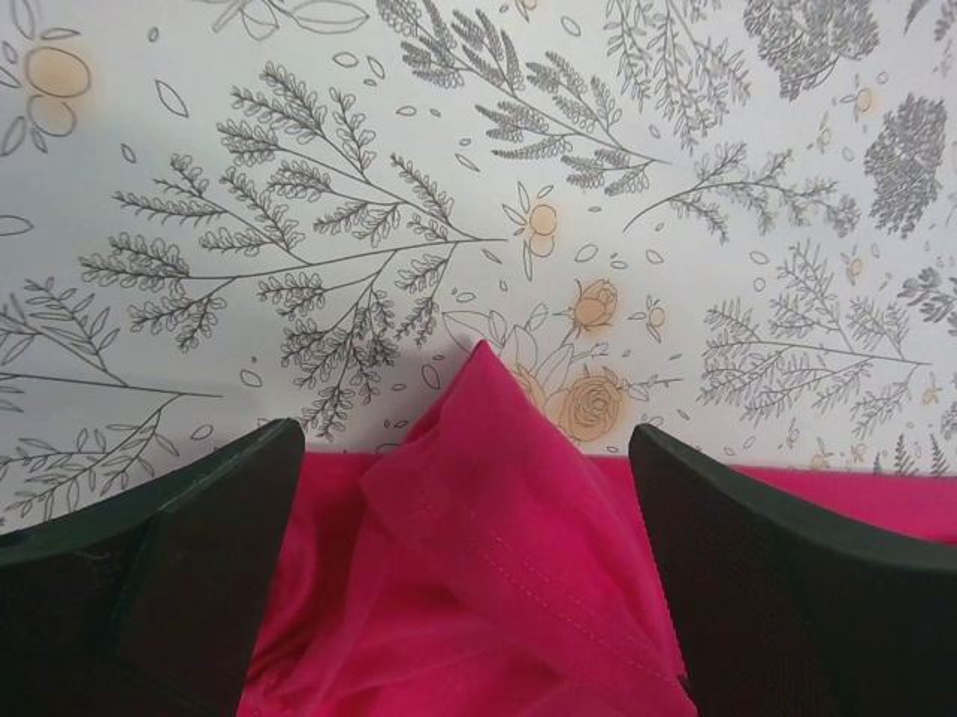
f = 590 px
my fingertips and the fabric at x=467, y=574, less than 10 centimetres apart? Yes
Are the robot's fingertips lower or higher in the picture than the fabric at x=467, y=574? Higher
